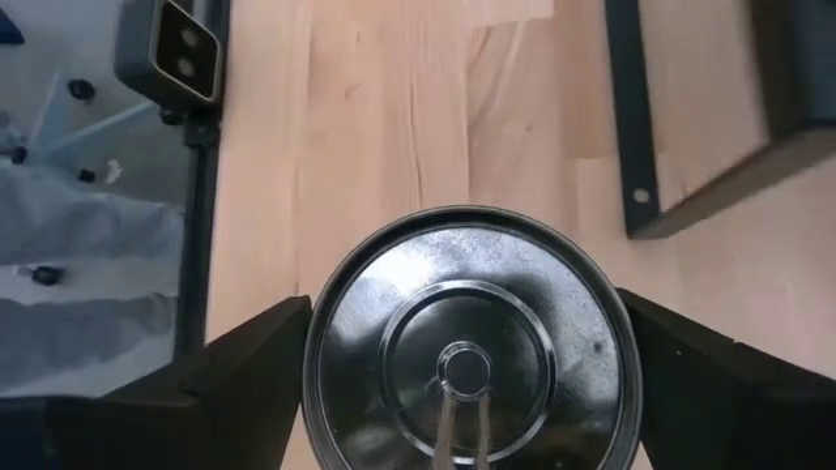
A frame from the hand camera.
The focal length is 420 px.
**pointing at the black frame bar at (793, 25): required horizontal and vertical move
Use millimetres. No need to be exact. Answer in a sentence.**
Relative to where the gripper currently aims, the black frame bar at (793, 25) lies 51 mm right and 64 mm up.

